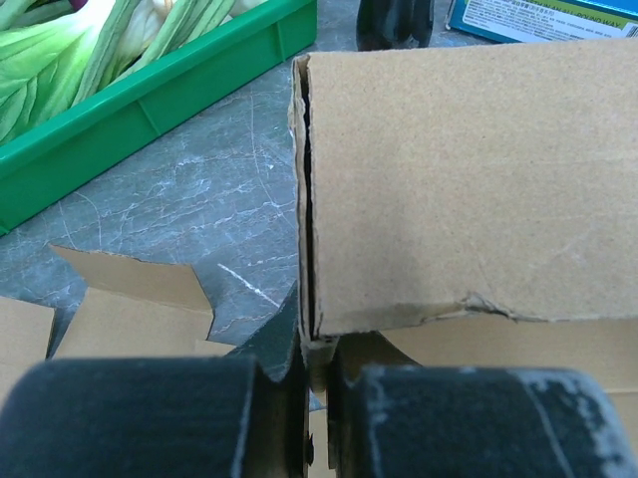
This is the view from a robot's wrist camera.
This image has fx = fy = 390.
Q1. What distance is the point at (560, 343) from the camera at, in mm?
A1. It's 215mm away.

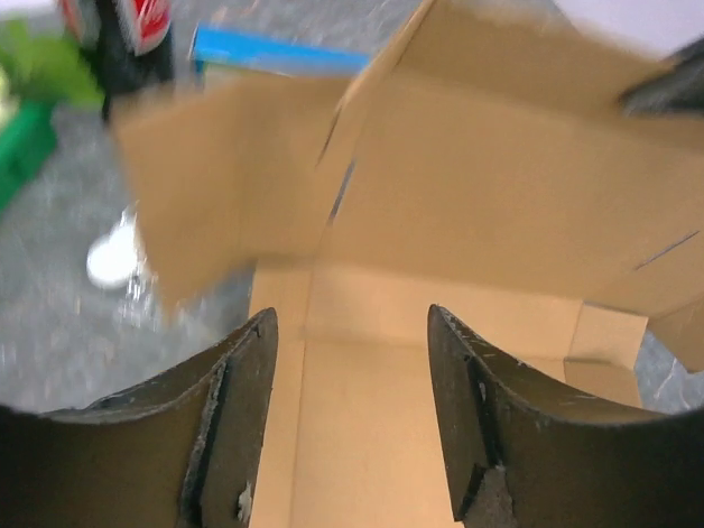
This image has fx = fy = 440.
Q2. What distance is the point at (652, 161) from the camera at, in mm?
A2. It's 238mm away.

